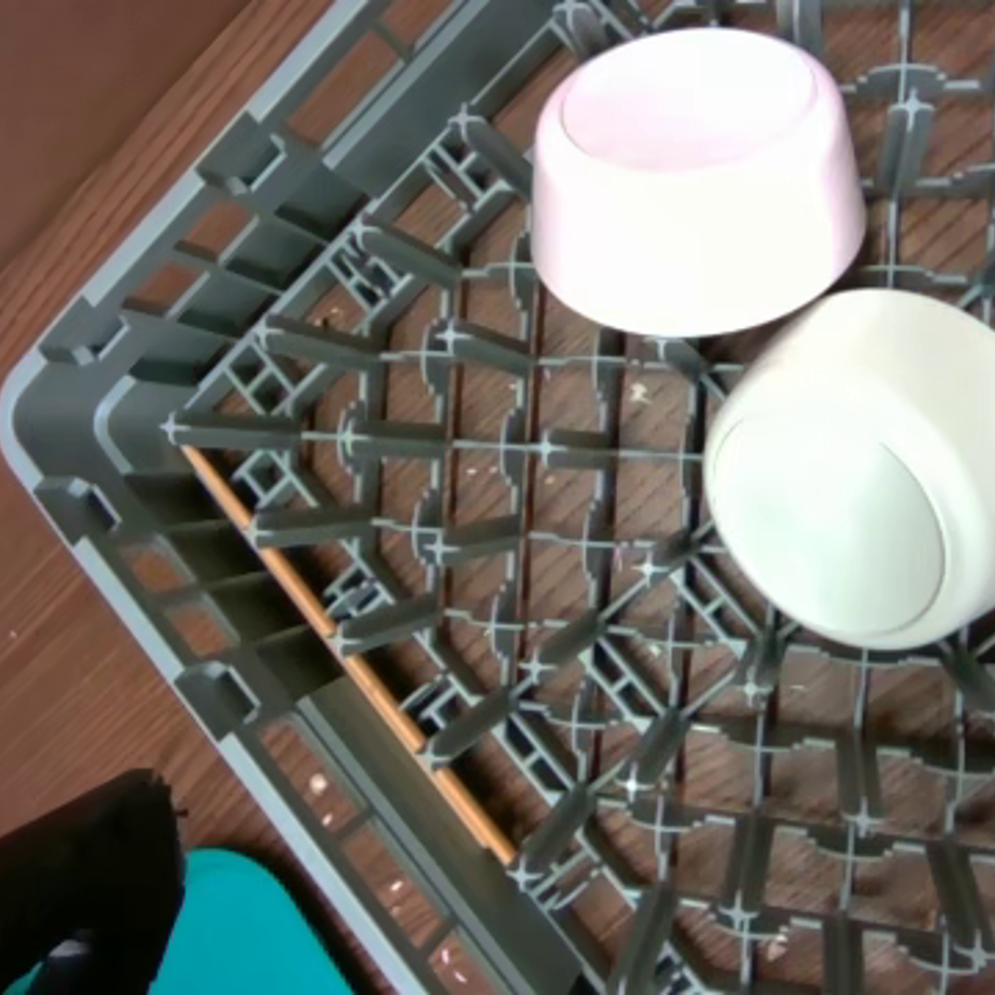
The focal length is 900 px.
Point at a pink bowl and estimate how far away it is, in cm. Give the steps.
Location: (700, 192)
Endpoints: (537, 182), (858, 182)
Apparent size = 858 - 537 = 321 px
True size ≈ 10.1 cm
Distance from the camera = focal length · true size / apparent size = 900 · 10.1 / 321 = 28.3 cm
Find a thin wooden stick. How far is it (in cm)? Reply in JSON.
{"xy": [385, 700], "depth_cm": 39.3}
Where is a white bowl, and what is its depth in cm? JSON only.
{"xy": [891, 454], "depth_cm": 24.8}
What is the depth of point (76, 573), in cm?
46.6
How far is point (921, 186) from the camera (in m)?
0.35
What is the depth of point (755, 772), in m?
0.38
